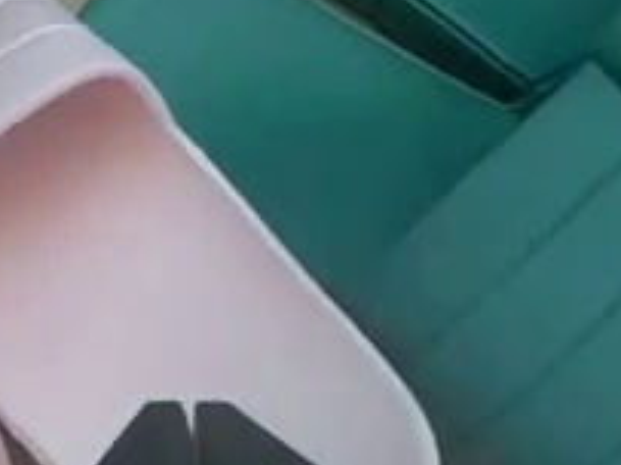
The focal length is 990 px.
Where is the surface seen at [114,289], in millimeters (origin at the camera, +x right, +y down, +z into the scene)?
(-52, 15, 258)

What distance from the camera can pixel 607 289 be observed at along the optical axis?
27.3 centimetres

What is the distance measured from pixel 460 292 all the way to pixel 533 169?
1.49 inches

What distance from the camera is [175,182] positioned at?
26.5 centimetres

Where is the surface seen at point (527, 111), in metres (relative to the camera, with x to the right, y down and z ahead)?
(0.062, -0.036, 0.316)

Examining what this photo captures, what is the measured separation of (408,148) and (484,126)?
23mm

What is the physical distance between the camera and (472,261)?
27.1cm

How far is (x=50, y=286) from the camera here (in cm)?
25.5

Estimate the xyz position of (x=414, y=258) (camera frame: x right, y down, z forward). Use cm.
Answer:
(2.6, 0.7, 27.1)

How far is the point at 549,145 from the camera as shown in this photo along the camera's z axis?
0.914 feet

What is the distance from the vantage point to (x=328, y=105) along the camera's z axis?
31.5 cm

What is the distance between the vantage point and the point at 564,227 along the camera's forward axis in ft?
0.90

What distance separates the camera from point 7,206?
25.6 centimetres

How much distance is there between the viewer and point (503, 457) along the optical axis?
0.896ft
